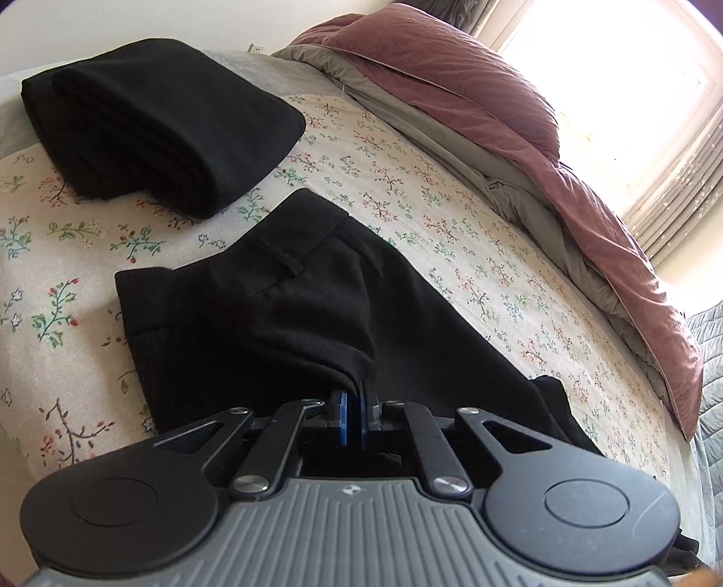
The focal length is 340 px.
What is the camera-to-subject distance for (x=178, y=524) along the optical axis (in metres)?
0.045

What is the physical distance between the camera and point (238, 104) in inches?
11.70

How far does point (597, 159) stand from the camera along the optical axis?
1.823m

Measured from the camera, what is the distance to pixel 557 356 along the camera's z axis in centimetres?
42.2

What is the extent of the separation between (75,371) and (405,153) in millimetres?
607

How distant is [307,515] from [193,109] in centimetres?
31.2

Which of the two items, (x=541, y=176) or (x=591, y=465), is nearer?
(x=591, y=465)

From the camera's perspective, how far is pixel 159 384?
0.148m

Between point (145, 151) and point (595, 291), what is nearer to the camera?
point (145, 151)

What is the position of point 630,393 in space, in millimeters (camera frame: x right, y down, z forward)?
(630, 192, 547)

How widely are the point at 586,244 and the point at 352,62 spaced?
74.0cm

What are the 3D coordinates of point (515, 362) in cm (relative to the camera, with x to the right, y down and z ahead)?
(18.6, 6.1, 34.9)

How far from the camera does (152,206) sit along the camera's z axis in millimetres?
235

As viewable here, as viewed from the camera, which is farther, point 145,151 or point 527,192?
point 527,192

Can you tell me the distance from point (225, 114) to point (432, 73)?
2.046 ft

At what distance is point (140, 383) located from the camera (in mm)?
151

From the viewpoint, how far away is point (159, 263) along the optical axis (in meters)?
0.210

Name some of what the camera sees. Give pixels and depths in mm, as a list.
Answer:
- floral sheet [452,235]: 466 mm
